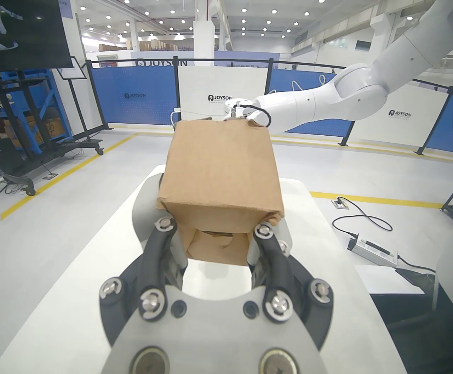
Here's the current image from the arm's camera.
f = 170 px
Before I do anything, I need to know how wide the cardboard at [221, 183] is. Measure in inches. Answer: 2.6 inches
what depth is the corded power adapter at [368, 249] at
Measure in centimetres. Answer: 102.0 centimetres
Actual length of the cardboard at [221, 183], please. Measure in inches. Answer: 4.2 inches
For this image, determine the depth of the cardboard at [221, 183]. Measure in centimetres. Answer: 9.1 centimetres
